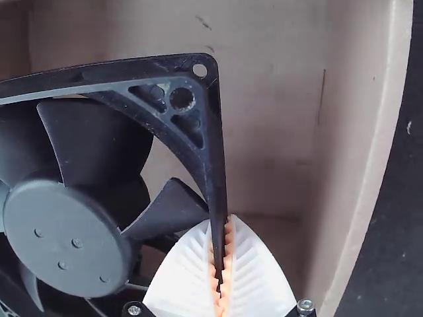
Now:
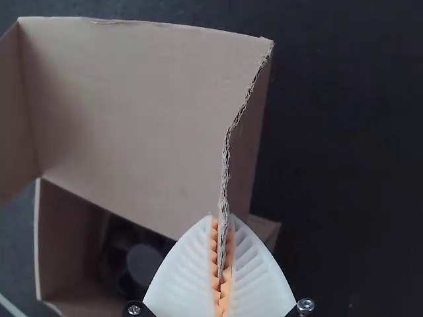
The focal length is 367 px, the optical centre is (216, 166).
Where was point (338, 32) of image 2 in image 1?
out of view
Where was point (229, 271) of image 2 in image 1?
moved
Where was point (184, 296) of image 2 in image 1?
moved
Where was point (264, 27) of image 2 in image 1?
out of view
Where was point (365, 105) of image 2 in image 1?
out of view
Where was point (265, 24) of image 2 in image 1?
out of view
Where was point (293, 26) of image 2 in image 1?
out of view
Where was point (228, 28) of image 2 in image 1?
out of view
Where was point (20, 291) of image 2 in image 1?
out of view
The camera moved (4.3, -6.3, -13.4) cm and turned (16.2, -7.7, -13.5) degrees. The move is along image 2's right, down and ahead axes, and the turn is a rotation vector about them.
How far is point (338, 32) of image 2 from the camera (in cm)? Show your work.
Match in image 1: out of view, so can't triangulate
Estimated depth ≈ 24.9 cm
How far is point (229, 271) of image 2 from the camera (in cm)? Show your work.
Match in image 1: it moved, so can't triangulate
Estimated depth ≈ 11.6 cm
